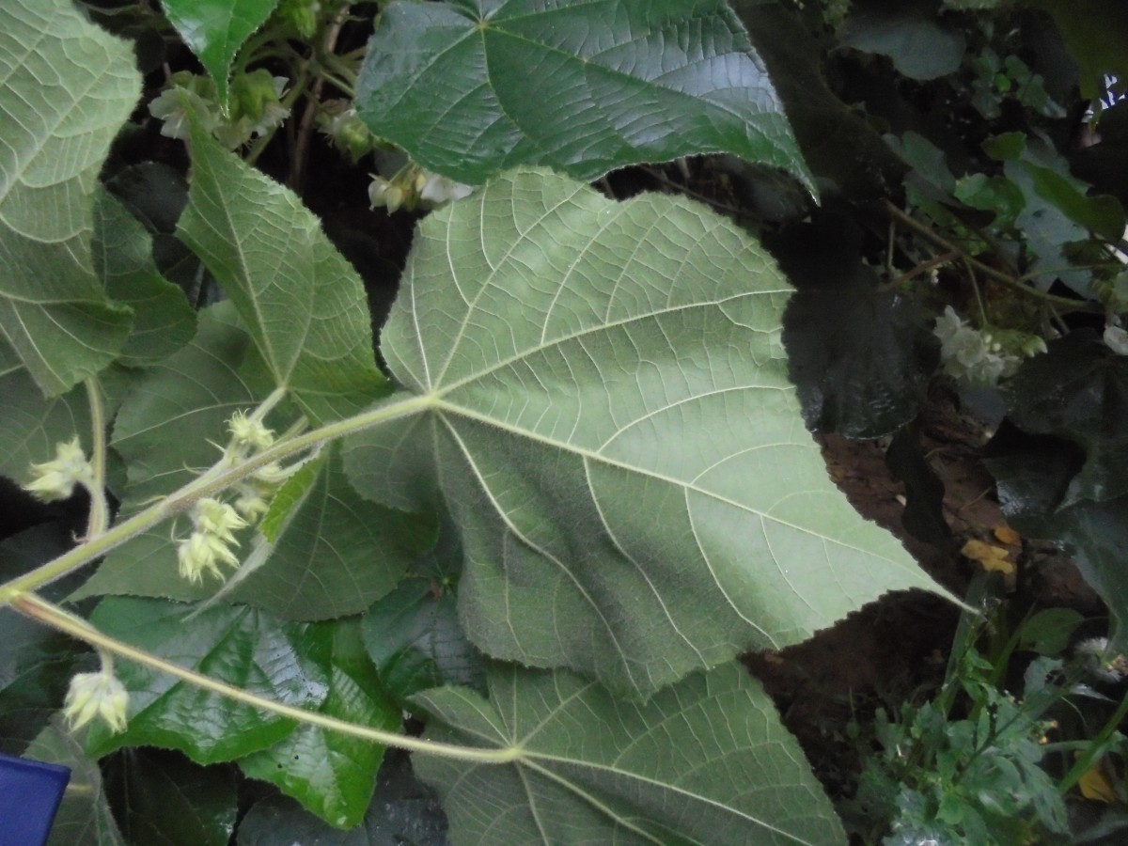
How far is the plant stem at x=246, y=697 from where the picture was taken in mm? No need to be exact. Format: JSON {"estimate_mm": 347}
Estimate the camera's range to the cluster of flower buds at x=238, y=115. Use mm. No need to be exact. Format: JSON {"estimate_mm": 412}
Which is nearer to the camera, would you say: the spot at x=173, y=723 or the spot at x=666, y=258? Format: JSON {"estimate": "spot at x=666, y=258"}
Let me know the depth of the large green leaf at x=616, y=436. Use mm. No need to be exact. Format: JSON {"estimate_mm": 329}
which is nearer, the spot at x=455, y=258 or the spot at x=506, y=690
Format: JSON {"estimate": "spot at x=455, y=258"}
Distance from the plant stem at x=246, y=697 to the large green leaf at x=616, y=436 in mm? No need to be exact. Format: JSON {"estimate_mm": 142}
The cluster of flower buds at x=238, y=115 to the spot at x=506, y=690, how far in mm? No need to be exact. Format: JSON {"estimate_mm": 232}
